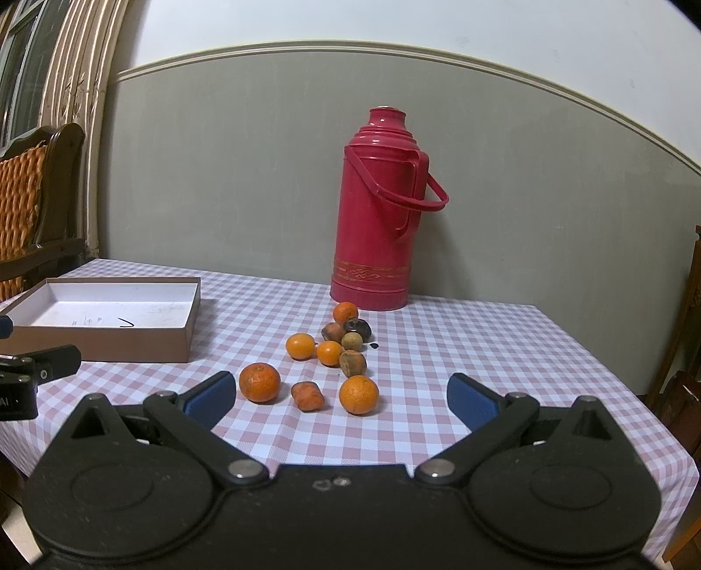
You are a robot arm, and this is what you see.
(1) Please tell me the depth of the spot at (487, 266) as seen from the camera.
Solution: 27.3 inches
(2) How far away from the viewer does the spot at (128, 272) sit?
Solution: 25.7 inches
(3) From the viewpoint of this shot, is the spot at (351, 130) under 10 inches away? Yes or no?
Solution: no
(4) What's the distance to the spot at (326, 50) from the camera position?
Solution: 22.9 inches
